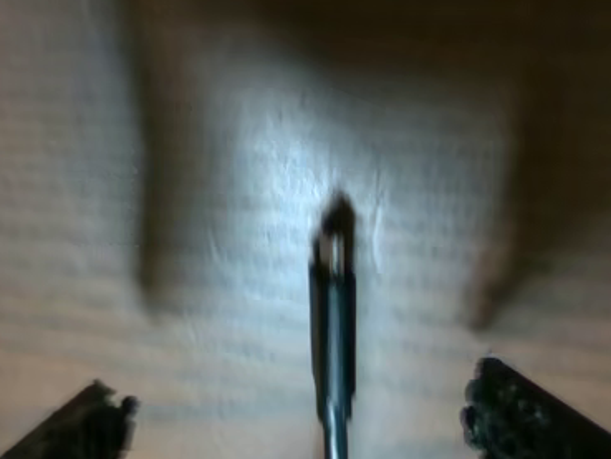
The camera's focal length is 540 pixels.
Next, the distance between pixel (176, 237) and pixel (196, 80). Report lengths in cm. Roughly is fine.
3 cm.
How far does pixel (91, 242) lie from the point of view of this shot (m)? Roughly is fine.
0.10 m.
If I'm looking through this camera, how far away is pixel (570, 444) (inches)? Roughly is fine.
3 in.
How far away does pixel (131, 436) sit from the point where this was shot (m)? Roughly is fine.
0.13 m.
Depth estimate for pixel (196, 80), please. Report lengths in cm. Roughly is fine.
8 cm.
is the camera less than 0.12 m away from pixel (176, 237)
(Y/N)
Y.
